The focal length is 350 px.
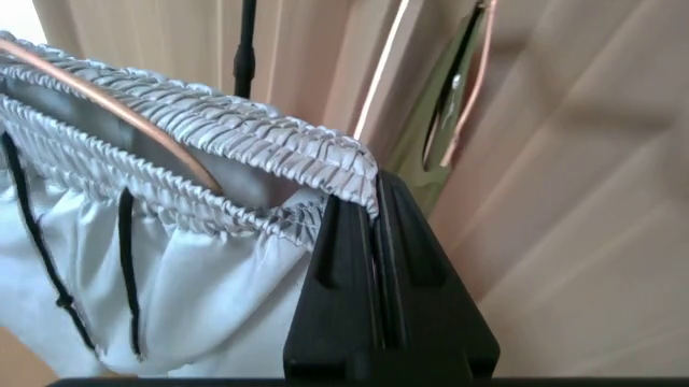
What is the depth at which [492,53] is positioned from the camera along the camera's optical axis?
439mm

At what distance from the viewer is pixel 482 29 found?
1.401 ft

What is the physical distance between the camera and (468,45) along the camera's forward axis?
1.445ft

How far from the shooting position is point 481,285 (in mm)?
718

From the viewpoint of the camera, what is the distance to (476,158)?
54.5 centimetres

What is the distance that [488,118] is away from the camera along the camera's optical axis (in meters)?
0.496

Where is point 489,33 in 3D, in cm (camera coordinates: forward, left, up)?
(41.2, -17.5, 19.0)

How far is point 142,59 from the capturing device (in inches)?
36.01

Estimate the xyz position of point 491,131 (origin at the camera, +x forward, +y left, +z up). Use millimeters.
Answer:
(506, -217, 90)

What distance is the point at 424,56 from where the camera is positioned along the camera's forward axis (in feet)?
1.696

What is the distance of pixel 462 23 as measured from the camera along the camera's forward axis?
1.454 ft
